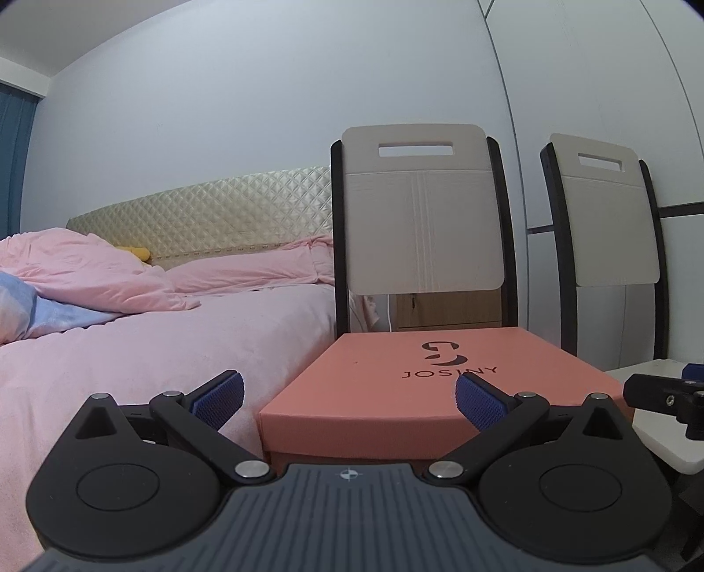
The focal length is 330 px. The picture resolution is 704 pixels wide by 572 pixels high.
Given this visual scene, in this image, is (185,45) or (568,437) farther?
(185,45)

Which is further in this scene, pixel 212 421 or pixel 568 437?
pixel 212 421

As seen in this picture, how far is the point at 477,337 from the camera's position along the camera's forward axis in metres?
0.46

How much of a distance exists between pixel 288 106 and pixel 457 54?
36.92 inches

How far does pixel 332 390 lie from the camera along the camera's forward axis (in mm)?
281

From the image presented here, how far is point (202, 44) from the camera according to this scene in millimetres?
1422

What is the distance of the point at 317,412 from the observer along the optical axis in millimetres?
231

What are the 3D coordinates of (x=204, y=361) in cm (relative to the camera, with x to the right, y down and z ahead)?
(-12.4, 5.6, 25.8)

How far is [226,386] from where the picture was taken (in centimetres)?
12.1

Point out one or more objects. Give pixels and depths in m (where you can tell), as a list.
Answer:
- closed salmon-pink shoebox (396, 387): 0.280 m
- bed (132, 352)

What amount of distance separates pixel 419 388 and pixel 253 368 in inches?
6.05

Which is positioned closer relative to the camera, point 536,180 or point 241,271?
point 241,271

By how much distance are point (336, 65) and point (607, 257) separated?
1.52 meters

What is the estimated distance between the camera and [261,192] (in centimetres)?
136.7

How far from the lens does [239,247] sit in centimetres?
136.6

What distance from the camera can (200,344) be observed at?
30.0 centimetres

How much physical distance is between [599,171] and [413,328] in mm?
707

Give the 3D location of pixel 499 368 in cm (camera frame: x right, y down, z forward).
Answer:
(15.3, 7.5, 30.7)
